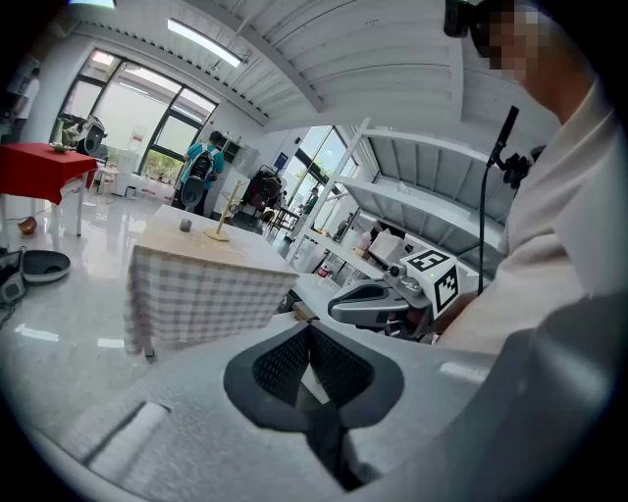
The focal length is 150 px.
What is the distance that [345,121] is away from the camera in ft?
5.95

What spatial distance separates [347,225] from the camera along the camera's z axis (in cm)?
145.4

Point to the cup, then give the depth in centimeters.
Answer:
(184,225), 58.7 centimeters

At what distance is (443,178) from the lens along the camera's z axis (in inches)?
33.77

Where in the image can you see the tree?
[220, 221]

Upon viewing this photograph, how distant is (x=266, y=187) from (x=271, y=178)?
25.8cm

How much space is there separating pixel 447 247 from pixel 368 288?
121.9cm

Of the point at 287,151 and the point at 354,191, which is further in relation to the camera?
the point at 287,151

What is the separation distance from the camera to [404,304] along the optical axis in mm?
161

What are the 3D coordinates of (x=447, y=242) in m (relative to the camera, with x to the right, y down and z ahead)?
(0.979, -0.056, 0.861)

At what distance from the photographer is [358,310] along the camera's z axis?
6.51 inches

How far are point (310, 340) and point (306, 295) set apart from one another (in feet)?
2.77

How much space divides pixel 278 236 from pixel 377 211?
3349 millimetres

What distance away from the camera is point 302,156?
14.569 feet

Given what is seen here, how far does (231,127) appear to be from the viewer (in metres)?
2.46

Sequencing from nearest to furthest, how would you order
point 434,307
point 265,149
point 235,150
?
point 434,307 → point 235,150 → point 265,149

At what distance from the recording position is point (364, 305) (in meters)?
0.17

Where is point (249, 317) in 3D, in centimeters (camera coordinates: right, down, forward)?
(-37.5, 39.6, 79.4)

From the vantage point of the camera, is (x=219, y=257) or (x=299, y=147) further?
(x=299, y=147)
